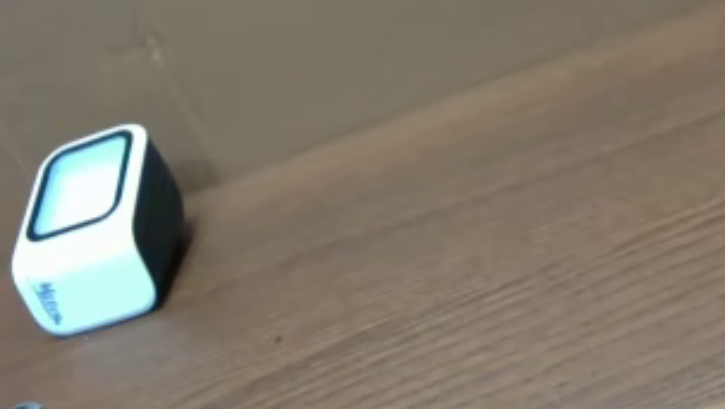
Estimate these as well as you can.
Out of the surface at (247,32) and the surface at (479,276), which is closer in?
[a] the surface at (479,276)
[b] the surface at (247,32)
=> a
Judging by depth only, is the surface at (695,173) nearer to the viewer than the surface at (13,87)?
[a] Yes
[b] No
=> a
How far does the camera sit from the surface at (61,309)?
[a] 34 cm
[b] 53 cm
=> b
